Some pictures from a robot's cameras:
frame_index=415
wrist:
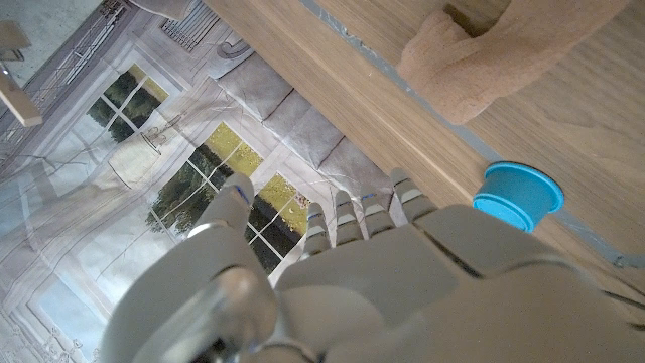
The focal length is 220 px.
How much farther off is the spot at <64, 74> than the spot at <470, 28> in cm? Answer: The spot at <64, 74> is 47.0 cm farther back.
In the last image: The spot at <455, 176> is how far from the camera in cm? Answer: Its depth is about 34.8 cm.
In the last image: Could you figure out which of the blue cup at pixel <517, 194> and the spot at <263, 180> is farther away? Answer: The spot at <263, 180> is further away.
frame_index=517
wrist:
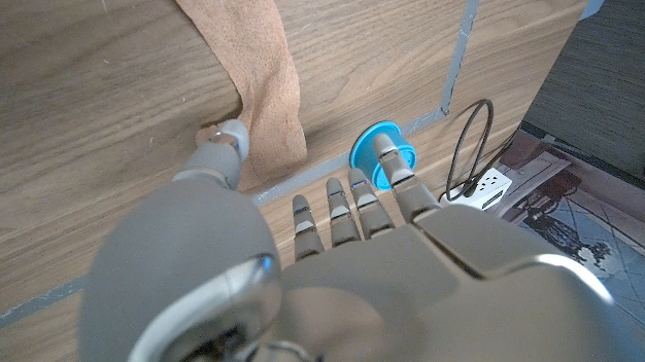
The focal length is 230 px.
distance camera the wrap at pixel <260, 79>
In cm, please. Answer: 17.5 cm.
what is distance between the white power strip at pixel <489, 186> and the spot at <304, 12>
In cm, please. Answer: roughly 47.7 cm
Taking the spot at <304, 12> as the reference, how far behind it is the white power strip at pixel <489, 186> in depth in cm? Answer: I'd say 29.9 cm.
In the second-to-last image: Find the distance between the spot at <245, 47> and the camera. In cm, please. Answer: Approximately 63.4 cm.
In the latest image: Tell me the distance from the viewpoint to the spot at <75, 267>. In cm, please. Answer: Close to 21.2 cm.
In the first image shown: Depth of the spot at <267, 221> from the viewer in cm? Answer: I'd estimate 50.0 cm.
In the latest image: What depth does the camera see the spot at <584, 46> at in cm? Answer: 117.5 cm from the camera.
